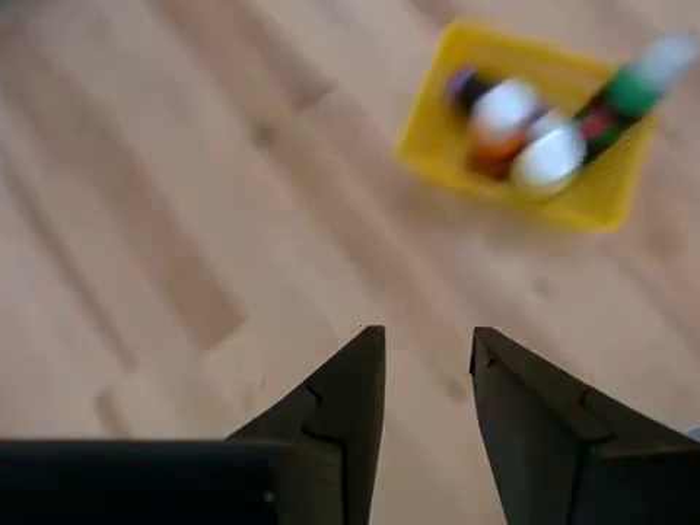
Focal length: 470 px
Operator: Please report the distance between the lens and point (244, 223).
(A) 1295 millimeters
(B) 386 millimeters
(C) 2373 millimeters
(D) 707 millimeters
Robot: B
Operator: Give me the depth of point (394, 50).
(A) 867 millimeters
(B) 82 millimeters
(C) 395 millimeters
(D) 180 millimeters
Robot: C
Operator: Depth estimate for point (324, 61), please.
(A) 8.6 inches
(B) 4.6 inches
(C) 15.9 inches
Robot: C
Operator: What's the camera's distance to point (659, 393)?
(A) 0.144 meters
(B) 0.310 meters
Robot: B
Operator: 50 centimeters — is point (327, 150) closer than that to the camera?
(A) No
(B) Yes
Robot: B
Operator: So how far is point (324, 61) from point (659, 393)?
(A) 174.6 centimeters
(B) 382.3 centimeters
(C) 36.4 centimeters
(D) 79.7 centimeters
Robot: C
